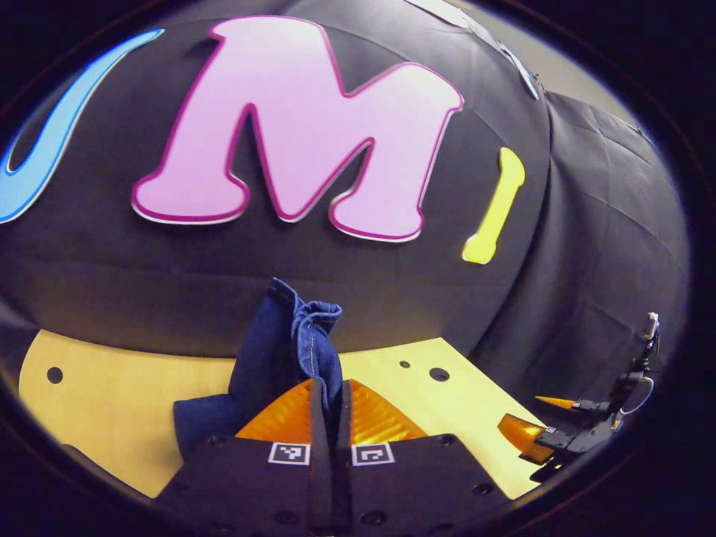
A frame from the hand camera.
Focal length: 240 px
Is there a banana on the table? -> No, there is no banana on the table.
How far away from the viewer does the black cloth wall located at (170,276) sit? Round it. -> ~21 cm
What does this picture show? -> A robot gripper with orange fingers holds a piece of dark blue fabric over a light wooden table, with large colourful letters on a black cloth backdrop and another robot gripper at the right.
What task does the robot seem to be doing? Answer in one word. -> Folding
